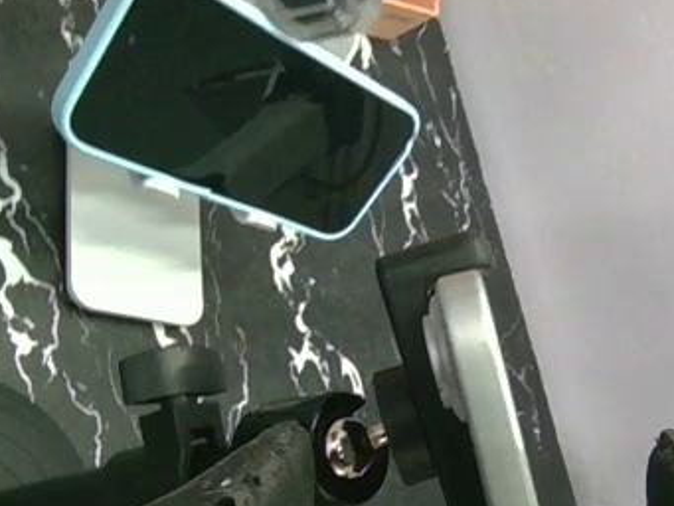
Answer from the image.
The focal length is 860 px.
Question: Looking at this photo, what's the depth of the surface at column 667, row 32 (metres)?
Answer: 0.609 m

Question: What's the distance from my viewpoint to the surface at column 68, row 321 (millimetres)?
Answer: 381 mm

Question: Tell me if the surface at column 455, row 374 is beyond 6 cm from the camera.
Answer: yes

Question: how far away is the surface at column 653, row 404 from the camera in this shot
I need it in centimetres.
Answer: 62.8 cm

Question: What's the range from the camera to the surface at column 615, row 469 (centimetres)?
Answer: 65.1 cm

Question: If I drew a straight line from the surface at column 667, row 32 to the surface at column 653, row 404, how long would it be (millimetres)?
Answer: 278 mm

